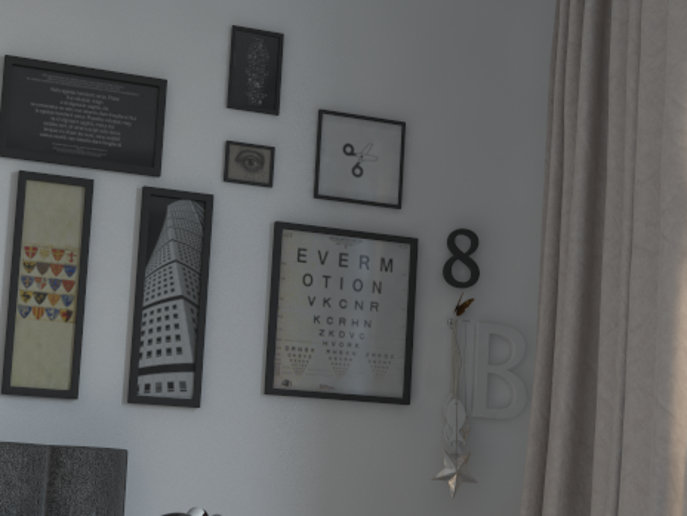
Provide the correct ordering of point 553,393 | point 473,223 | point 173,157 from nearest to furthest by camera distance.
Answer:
point 553,393 < point 173,157 < point 473,223

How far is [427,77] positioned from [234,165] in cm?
56

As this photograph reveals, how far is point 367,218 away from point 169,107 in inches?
21.4

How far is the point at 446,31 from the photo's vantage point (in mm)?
3403

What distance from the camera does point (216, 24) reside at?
3.22 meters

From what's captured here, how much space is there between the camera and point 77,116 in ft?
10.1

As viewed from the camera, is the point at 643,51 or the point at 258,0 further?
the point at 258,0

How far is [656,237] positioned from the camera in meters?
2.63

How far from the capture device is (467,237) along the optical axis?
333 centimetres

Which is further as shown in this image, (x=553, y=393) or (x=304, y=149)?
(x=304, y=149)

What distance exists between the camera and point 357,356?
10.5ft

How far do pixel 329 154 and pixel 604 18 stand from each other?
730 mm

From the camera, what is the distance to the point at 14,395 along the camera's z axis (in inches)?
116

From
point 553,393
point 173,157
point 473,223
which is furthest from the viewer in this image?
point 473,223

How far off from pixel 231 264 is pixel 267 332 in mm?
182

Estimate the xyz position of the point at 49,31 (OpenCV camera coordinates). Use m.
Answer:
(-0.67, -0.51, 3.09)

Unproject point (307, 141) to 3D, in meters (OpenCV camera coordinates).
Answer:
(-0.09, -0.28, 3.24)

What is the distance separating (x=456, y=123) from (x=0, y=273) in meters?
1.19

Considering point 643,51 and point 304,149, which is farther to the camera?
point 304,149

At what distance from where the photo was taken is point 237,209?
3.16 meters

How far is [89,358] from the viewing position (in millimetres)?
3001

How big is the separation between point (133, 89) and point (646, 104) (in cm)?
119

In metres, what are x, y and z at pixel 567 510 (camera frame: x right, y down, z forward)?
(0.48, 0.54, 2.76)
